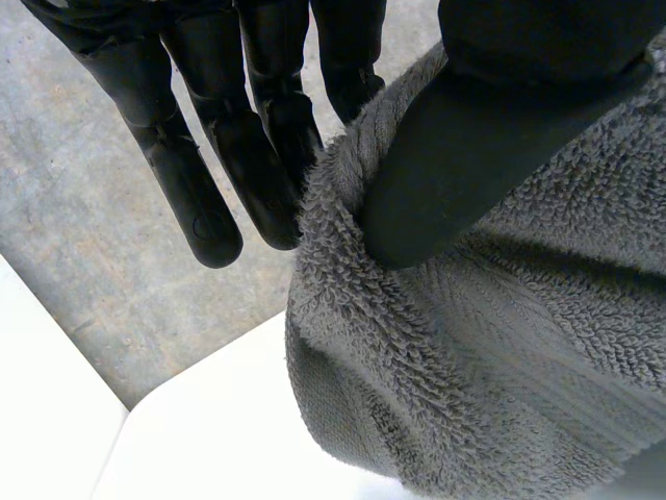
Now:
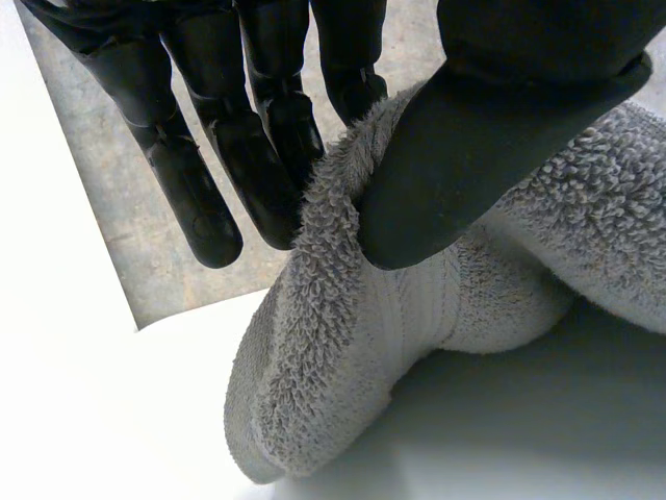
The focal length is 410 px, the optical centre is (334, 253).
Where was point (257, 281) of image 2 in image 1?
[234, 329]
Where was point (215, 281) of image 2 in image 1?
[193, 341]
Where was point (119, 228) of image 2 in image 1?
[79, 318]
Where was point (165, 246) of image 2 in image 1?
[132, 321]
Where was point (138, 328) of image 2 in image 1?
[128, 409]
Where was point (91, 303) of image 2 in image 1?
[72, 408]
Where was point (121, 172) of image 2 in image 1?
[65, 262]
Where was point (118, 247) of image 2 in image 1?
[83, 336]
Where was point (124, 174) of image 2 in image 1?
[68, 263]
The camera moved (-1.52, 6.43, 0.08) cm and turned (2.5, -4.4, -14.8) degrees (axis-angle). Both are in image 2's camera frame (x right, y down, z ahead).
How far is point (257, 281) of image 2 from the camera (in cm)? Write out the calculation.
Match in image 1: (234, 329)
Lens distortion: small
With the camera's turn undone = (234, 329) rotated by (-2.5, 4.4, 14.8) degrees = (248, 322)
Shift in y = 322 - 281 = 41 px
Pixels from centre = 322 - 253 = 69 px
Depth = (focal length * move down - pixels from centre * move ahead) / shift = (410 * 6.43 - 69 * 0.08) / 41 = (2636.3 - 5.52) / 41 = 2630.78 / 41 = 64.2 cm
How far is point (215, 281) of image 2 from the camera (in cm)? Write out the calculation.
Match in image 1: (193, 341)
Lens distortion: small
With the camera's turn undone = (193, 341) rotated by (-2.5, 4.4, 14.8) degrees = (206, 323)
Shift in y = 323 - 281 = 42 px
Pixels from centre = 323 - 253 = 70 px
Depth = (focal length * move down - pixels from centre * move ahead) / shift = (410 * 6.43 - 70 * 0.08) / 42 = (2636.3 - 5.6) / 42 = 2630.7 / 42 = 62.6 cm
